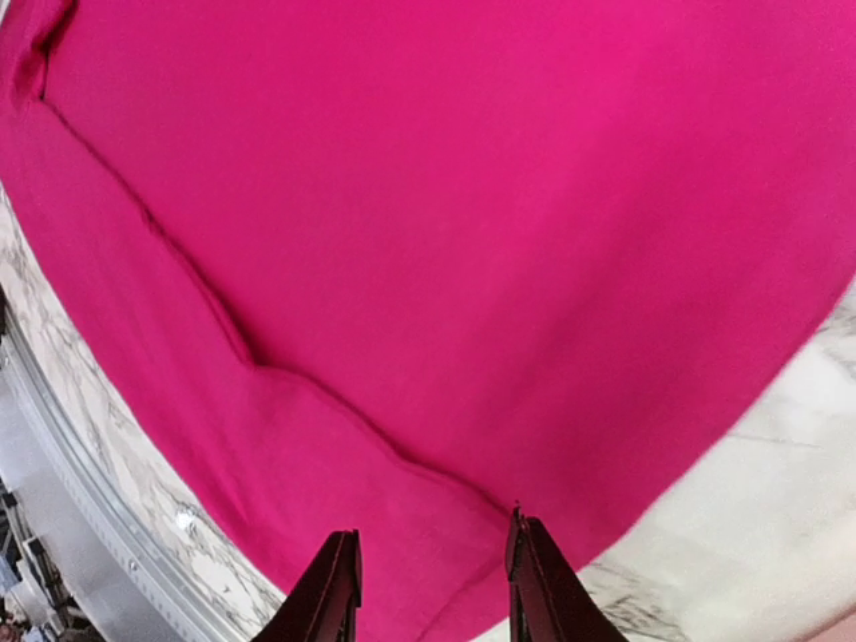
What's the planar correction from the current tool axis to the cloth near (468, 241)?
Aligning the claw with the cloth near (468, 241) in the end effector's frame takes 1.3 centimetres right and 5.2 centimetres up.
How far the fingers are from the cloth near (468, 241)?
The gap between the jaw tips and the cloth near (468, 241) is about 8.0 centimetres.
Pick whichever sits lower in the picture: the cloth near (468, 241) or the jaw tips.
In the picture, the jaw tips appear lower than the cloth near (468, 241).
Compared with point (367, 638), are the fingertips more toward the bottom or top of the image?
The fingertips are closer to the top edge than point (367, 638).
